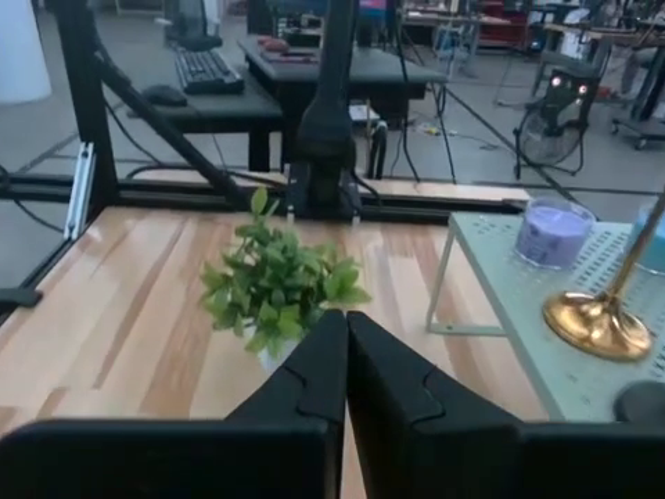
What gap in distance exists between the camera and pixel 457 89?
4.675 m

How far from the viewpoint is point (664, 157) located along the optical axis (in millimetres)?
3872

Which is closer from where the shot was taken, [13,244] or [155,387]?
[155,387]

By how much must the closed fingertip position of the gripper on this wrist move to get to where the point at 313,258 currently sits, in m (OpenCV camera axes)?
(-0.020, -0.011, 0.293)

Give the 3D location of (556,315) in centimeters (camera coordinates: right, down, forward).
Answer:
(15.5, 4.6, 32.4)

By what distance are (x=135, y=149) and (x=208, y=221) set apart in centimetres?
31.0

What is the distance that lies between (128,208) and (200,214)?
0.121 meters

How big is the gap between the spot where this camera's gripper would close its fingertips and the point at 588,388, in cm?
23.1

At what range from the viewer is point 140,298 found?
1.759 ft

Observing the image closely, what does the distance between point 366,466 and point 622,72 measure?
548.0 centimetres

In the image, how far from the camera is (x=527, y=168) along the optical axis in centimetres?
337.0

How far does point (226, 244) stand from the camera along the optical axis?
0.660 m

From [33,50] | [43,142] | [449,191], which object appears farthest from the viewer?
[33,50]

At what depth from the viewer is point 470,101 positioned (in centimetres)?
443.3

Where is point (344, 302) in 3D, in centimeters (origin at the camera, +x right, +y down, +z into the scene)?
(0.9, 4.6, 39.3)

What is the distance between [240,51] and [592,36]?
14.571 feet

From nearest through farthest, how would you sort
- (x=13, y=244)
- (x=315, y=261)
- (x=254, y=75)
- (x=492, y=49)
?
(x=315, y=261), (x=254, y=75), (x=13, y=244), (x=492, y=49)

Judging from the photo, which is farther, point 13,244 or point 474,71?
point 474,71

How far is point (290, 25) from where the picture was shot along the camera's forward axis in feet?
4.806

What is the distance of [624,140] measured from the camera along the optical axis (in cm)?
422.5

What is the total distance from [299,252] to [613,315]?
0.778ft

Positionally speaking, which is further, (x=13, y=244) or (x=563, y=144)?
(x=563, y=144)

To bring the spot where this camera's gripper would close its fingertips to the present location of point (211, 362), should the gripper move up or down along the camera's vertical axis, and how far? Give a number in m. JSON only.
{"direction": "down", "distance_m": 0.098}

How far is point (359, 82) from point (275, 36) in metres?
0.519

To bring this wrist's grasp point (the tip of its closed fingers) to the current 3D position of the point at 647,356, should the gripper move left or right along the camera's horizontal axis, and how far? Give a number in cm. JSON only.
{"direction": "right", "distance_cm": 20.2}

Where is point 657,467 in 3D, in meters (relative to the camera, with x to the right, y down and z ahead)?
(0.026, 0.017, 0.037)

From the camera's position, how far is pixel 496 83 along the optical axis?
473.0 cm
